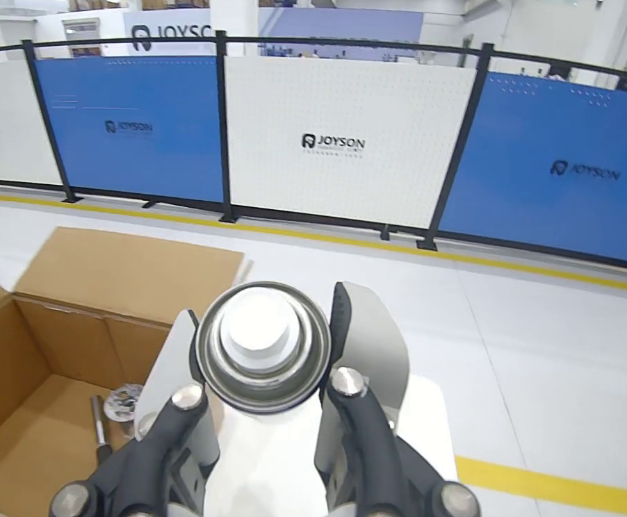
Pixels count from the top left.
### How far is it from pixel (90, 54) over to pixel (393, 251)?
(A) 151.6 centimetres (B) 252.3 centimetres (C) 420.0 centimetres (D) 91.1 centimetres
B

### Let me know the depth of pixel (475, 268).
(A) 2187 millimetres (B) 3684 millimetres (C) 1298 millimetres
A

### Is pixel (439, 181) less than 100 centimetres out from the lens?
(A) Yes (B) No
B

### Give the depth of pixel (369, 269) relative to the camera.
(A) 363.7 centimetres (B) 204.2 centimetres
B

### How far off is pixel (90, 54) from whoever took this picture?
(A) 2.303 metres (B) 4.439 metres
A

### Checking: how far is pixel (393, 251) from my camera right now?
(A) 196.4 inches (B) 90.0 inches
B

